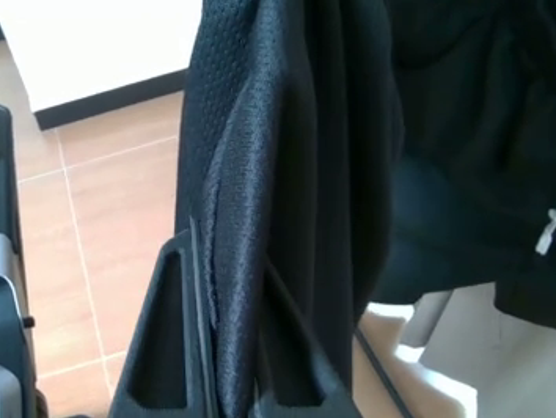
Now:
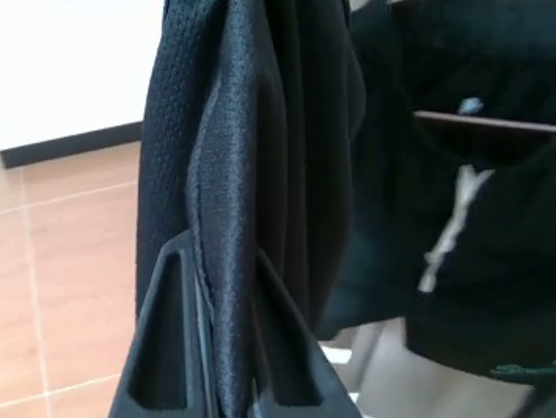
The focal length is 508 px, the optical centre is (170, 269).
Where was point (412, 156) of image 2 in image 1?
[542, 100]
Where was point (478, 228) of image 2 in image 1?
out of view
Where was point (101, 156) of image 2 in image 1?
[142, 110]
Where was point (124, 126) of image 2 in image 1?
[166, 76]
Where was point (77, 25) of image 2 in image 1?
out of view
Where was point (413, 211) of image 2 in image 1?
[535, 163]
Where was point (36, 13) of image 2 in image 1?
out of view
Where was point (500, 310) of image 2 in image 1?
out of view
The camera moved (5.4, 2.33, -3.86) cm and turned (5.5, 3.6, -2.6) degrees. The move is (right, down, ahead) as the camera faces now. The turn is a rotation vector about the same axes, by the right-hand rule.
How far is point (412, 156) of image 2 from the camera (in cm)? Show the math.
Match in image 1: (542, 100)
Lens distortion: too large to triangulate
Depth ≈ 47.2 cm
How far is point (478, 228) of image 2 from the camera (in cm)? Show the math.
Match in image 1: out of view, so can't triangulate
Depth ≈ 49.9 cm
